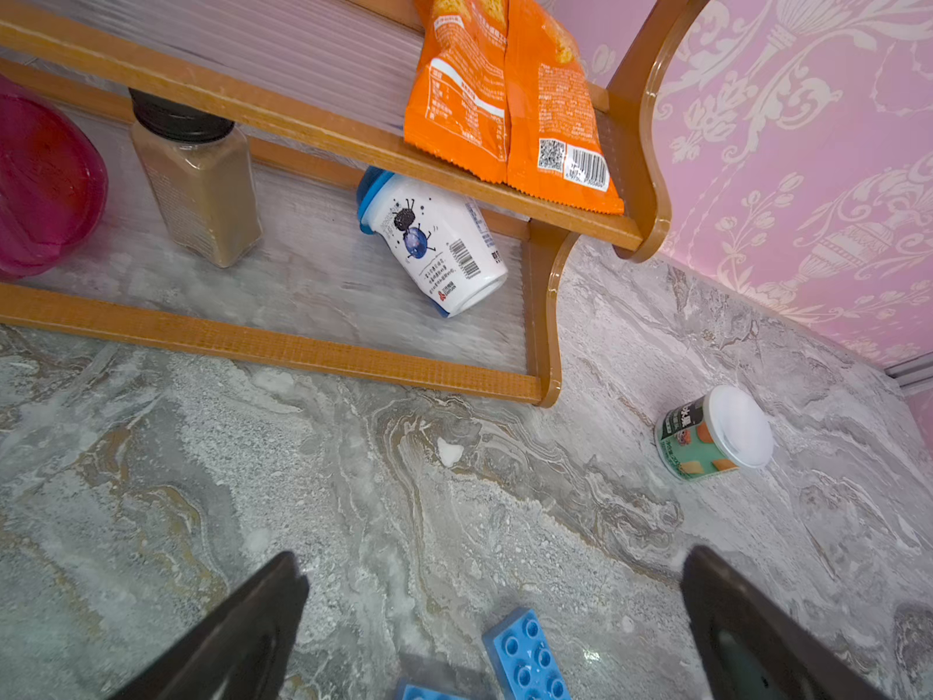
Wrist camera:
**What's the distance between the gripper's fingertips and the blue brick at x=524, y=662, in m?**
About 0.189 metres.

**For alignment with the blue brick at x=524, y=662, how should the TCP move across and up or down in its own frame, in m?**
Right: 0.018 metres, down: 0.176 metres.

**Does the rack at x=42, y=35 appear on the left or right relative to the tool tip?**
Left.

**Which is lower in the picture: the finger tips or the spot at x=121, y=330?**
The finger tips.

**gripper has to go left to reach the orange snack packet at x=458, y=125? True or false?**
True.

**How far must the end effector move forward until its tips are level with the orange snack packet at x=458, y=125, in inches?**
About 5.7 inches.

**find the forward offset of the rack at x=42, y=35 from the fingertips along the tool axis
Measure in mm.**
About 113 millimetres.

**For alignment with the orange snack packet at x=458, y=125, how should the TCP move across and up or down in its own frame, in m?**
Left: 0.017 metres, up: 0.091 metres.

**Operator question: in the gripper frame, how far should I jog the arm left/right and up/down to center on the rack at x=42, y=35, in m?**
Left: 0.165 metres, up: 0.118 metres.

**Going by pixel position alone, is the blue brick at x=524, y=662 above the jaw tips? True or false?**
False.

